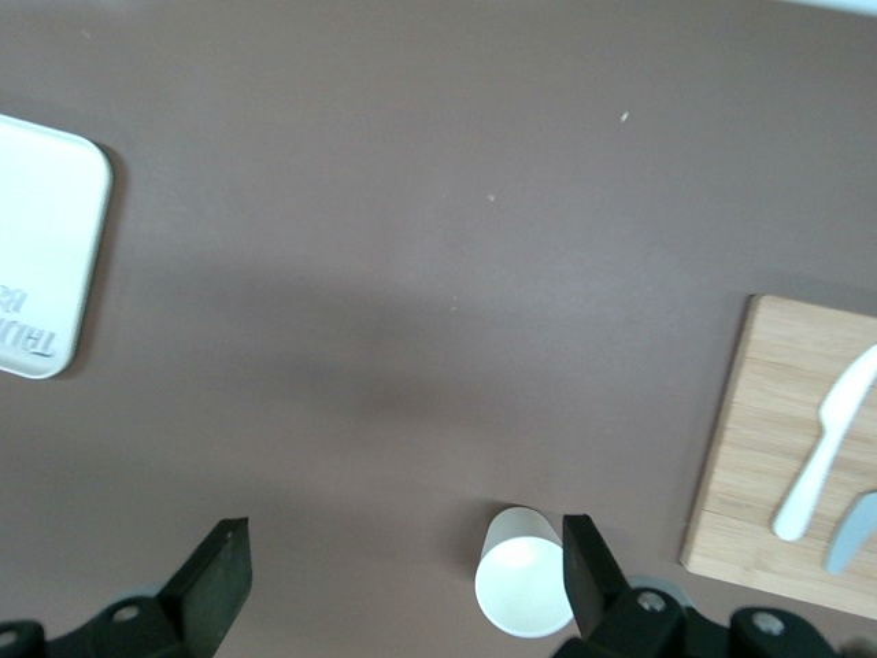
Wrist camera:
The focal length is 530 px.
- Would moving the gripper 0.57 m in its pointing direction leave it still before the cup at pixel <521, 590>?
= No.
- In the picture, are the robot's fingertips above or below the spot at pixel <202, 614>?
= Above.
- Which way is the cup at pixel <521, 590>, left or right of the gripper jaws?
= right
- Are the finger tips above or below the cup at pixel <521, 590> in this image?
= Above.
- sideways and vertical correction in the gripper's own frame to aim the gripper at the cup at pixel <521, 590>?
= 0.077 m to the right / 0.176 m down.
